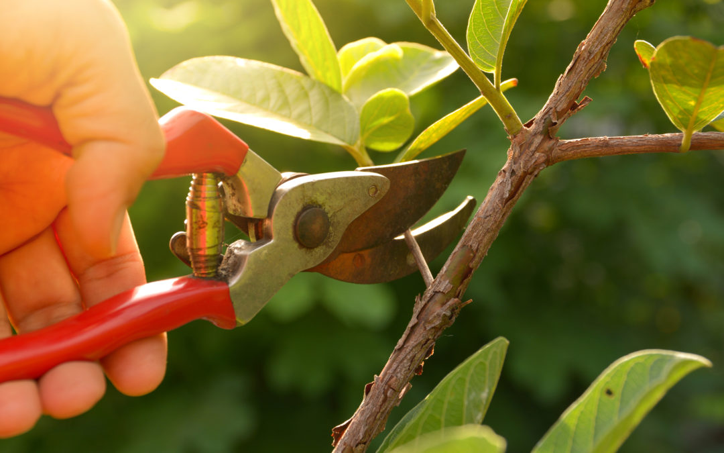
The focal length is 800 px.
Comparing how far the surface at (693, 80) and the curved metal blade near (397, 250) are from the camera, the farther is the curved metal blade near (397, 250).
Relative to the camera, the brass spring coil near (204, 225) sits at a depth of 238 mm.
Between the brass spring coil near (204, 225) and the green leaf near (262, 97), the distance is 43 mm.
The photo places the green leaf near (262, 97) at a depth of 247 mm.
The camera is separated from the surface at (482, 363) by 215 mm.
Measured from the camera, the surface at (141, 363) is 243 mm away.
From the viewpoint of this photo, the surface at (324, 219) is 251 mm away.
